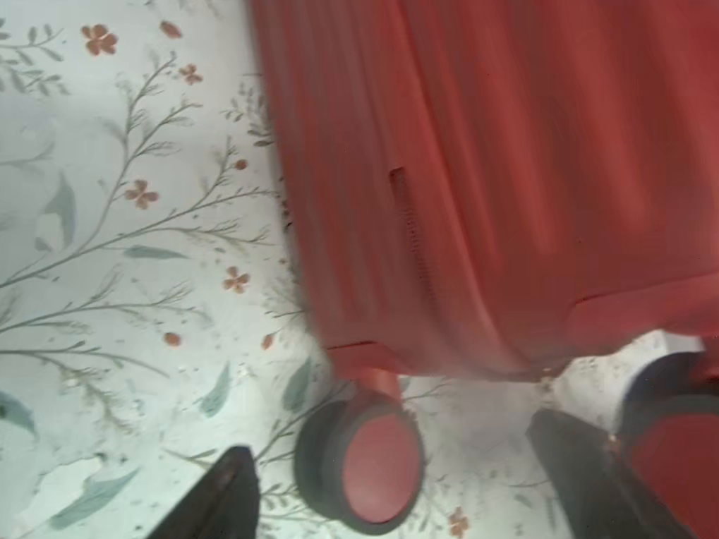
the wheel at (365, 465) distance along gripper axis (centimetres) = 8.5
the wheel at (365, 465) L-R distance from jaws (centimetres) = 3.1 to the left
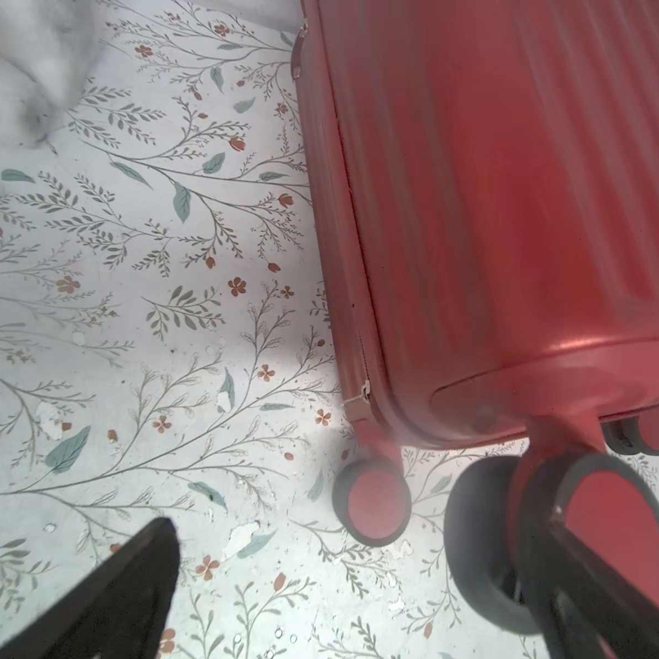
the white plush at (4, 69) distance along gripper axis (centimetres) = 24.2
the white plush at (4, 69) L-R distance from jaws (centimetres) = 24.9 to the left
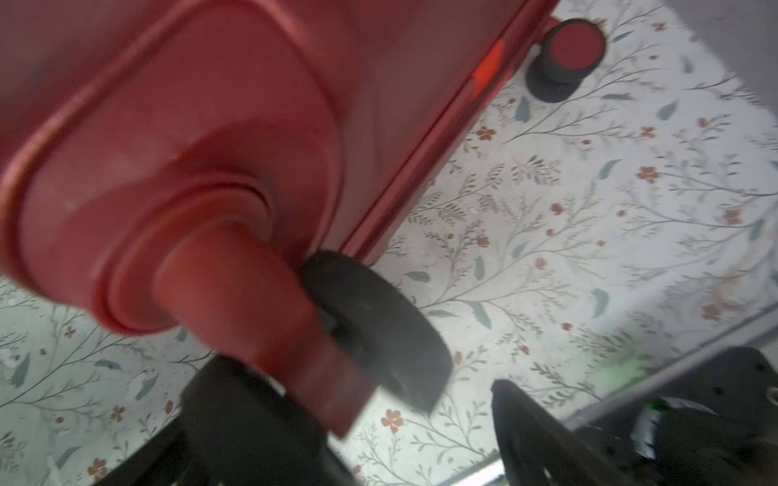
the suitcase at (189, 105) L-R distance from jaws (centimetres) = 3.3 to the left
